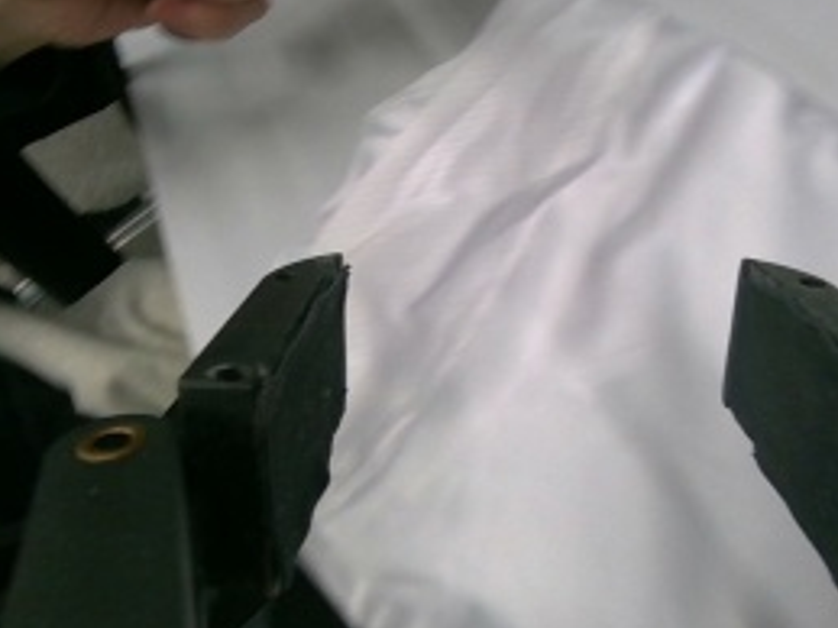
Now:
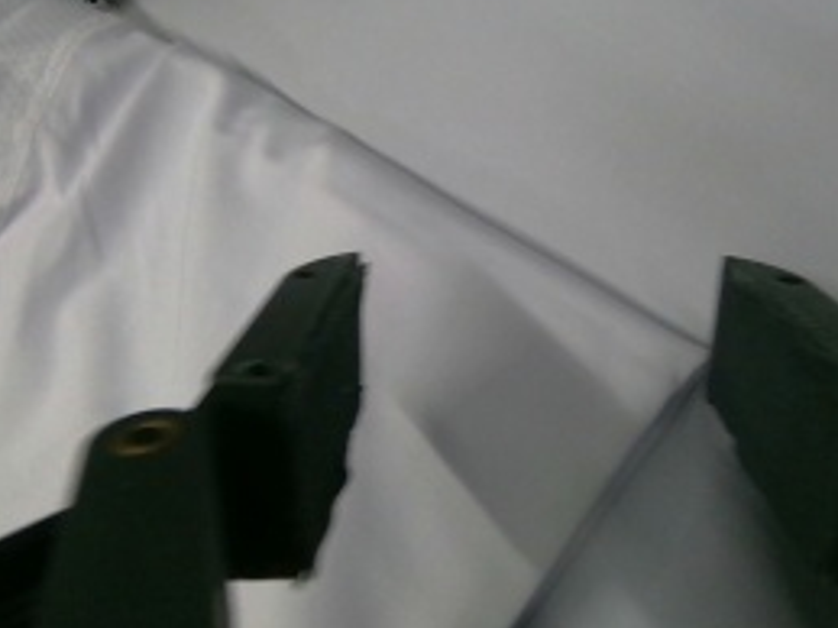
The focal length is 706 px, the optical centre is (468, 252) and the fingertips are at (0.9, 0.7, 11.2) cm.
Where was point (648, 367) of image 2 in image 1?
out of view
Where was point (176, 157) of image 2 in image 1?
[732, 144]
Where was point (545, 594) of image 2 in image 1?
out of view
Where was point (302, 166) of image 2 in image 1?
out of view
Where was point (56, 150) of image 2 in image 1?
[626, 122]
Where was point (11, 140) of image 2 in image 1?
[589, 107]
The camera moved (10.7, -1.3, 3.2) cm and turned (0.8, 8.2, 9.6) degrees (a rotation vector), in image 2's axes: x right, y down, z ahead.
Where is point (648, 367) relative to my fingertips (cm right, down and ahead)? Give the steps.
In image 1: out of view, so can't triangulate
Depth by eye ≈ 11.2 cm
Right of the camera = (x - centre x) × depth / focal length = (648 - 468) × 11.2 / 706 = 2.9 cm
Down from the camera = (y - centre y) × depth / focal length = (367 - 252) × 11.2 / 706 = 1.8 cm
Offset = (right, down, depth) - fingertips = (2.9, 1.8, 11.2) - (0.9, 0.7, 11.2) = (2.0, 1.1, 0.0) cm
Between the fingers? maybe
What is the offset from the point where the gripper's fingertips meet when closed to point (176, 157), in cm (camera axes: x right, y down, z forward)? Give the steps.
In image 1: (732, 144)
Lens distortion: small
Without the rotation = (732, 144) rotated by (-0.8, -8.2, -9.6) degrees = (602, 126)
Shift in x = 602 - 176 = 426 px
Pixels from centre = 602 - 468 = 134 px
Depth = (focal length × move right - pixels from centre × move ahead) / shift = (706 × 10.7 - 134 × 3.2) / 426 = (7554.2 - 428.8) / 426 = 7125.4 / 426 = 16.7 cm
Right of the camera = (x - centre x) × depth / focal length = (176 - 468) × 16.7 / 706 = -6.9 cm
Down from the camera = (y - centre y) × depth / focal length = (157 - 252) × 16.7 / 706 = -2.2 cm
Offset = (right, down, depth) - fingertips = (-6.9, -2.2, 16.7) - (0.9, 0.7, 11.2) = (-7.8, -2.9, 5.5) cm
Between the fingers? no
